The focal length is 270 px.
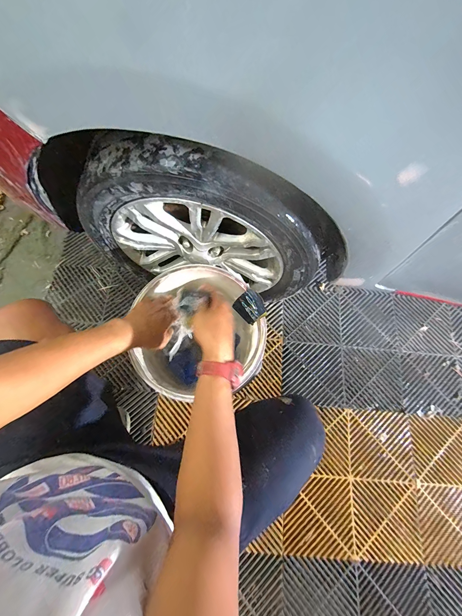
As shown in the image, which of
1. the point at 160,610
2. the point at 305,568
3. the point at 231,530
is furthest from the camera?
the point at 305,568

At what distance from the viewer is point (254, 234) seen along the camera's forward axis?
0.518 metres

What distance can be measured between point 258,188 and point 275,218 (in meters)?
0.059

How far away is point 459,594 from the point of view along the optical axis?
721mm

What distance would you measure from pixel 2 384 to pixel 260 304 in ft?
1.515

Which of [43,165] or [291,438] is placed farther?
[43,165]

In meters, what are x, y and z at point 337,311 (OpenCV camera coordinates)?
(0.374, 0.012, 0.934)

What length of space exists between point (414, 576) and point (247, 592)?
1.511 feet

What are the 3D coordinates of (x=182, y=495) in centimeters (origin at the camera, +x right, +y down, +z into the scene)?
(-6.5, 24.9, 35.3)

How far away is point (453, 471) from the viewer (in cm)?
81.7

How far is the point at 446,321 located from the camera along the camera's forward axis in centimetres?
93.3

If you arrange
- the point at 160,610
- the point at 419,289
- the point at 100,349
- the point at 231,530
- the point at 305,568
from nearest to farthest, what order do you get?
1. the point at 160,610
2. the point at 231,530
3. the point at 100,349
4. the point at 419,289
5. the point at 305,568

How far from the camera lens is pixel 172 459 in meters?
0.473

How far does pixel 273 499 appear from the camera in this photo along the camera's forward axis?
1.501 feet

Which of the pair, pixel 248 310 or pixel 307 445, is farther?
pixel 248 310

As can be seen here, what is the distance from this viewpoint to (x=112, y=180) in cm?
43.9

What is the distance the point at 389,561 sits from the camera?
73.9 centimetres

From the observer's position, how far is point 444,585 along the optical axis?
0.722 meters

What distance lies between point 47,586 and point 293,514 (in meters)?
0.754

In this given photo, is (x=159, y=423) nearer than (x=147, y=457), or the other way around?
(x=147, y=457)

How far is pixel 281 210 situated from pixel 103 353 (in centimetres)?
37.8

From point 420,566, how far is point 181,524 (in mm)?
850

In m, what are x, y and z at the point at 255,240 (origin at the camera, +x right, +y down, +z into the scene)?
(0.049, -0.134, 0.530)
